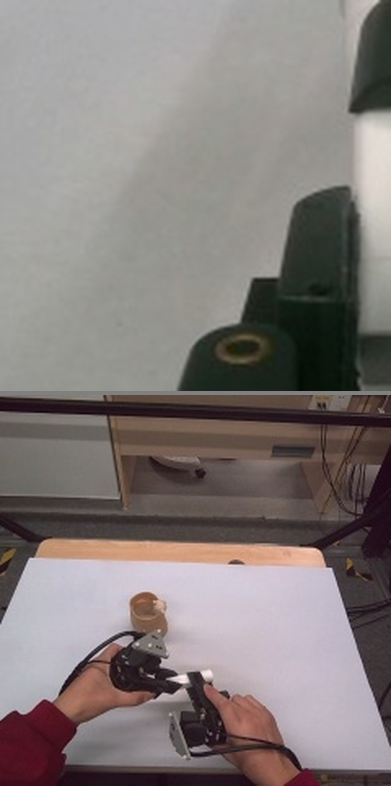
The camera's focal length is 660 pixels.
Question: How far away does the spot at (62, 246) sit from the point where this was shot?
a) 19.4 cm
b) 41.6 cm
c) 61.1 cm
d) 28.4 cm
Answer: a

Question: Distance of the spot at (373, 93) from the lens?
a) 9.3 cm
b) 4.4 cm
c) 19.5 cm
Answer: a

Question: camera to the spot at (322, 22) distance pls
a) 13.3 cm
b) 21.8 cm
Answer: b

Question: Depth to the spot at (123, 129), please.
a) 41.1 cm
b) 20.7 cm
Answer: b

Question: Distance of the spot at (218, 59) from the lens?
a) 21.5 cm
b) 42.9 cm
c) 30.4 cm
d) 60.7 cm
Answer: a

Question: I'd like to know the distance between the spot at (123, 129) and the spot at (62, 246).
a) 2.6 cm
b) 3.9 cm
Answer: b

